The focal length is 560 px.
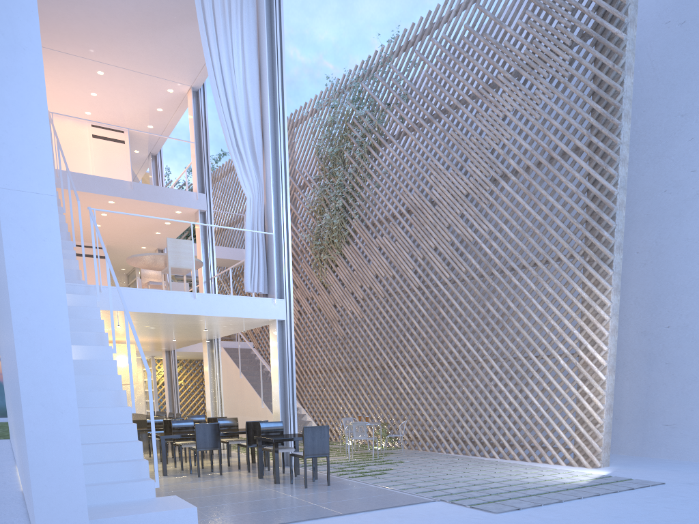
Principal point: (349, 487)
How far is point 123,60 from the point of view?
5.27 meters

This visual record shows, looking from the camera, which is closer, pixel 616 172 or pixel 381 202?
pixel 616 172

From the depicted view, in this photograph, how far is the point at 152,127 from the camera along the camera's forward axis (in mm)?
6595

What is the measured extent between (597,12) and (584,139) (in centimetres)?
129

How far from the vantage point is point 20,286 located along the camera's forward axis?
2.08 metres

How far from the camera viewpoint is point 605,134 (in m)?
4.11

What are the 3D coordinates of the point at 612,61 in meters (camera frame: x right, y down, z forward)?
(1.91, -3.09, 4.07)

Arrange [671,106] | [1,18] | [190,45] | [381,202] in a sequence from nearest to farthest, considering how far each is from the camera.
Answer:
[1,18] → [671,106] → [190,45] → [381,202]

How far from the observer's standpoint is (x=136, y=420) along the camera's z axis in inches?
235

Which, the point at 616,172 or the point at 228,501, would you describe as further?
the point at 616,172

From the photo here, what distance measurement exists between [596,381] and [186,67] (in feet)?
15.9

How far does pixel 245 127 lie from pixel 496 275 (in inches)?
94.2

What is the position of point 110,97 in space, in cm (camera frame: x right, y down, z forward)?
(-253, -412, 593)

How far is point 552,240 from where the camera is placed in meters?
5.76

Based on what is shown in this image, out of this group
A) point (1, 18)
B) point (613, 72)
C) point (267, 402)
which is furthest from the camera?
point (267, 402)

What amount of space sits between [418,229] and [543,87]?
61.8 inches

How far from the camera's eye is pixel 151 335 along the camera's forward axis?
224 inches

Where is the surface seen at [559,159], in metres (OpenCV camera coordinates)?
(1.64, -2.57, 4.40)

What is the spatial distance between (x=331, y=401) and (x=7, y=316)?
15.6 feet

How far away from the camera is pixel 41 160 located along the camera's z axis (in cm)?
206

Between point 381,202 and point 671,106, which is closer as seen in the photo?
point 671,106

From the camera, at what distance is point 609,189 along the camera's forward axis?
413 cm

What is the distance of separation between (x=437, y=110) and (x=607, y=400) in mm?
3214
